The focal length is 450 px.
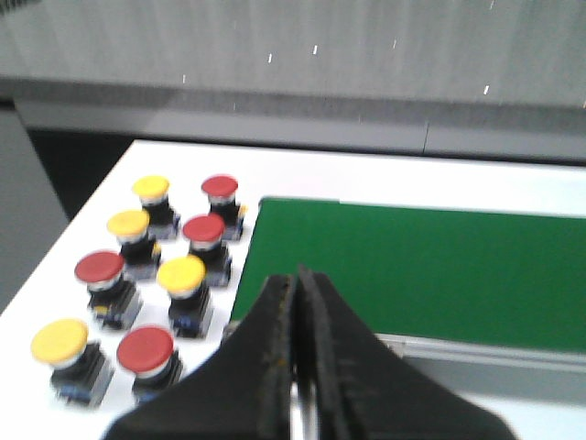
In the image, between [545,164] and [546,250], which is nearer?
[546,250]

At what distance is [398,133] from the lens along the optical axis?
59.5 cm

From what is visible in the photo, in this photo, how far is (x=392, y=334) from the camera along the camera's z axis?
0.32 meters

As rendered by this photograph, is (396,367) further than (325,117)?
No

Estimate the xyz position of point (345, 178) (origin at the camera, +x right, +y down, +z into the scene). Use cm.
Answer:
(6.7, -2.8, 57.9)

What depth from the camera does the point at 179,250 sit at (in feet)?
1.58

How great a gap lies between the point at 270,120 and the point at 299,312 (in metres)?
0.51

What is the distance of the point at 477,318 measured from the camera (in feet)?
1.08

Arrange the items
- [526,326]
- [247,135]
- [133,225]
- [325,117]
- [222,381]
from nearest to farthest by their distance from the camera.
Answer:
[222,381], [526,326], [133,225], [325,117], [247,135]

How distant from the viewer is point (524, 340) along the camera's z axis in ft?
1.03

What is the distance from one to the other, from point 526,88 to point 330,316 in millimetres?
566

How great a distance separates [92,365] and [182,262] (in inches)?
3.93

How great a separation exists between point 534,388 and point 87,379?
34.3 cm

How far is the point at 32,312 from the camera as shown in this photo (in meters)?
0.42

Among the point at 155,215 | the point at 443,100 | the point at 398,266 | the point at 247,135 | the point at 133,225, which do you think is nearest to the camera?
the point at 398,266

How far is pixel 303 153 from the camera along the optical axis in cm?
62.6

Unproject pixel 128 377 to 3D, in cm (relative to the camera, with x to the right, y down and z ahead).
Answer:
(-13.7, 14.7, 37.5)

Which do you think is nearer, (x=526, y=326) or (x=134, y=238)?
(x=526, y=326)

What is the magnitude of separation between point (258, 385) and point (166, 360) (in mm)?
270

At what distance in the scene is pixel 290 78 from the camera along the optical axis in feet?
1.96

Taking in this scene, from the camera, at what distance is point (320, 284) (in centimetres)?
11.2

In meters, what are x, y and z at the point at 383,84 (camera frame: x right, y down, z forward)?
(0.115, -0.147, 0.579)

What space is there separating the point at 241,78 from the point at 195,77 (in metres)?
0.06
